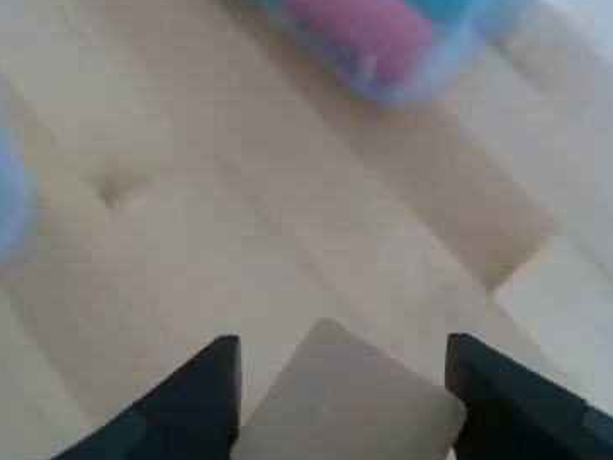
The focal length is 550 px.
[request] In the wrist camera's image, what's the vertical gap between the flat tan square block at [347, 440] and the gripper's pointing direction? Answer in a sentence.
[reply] To bring the jaws onto the flat tan square block at [347, 440] vertically in the wrist view, the gripper should travel 0.2 cm down.
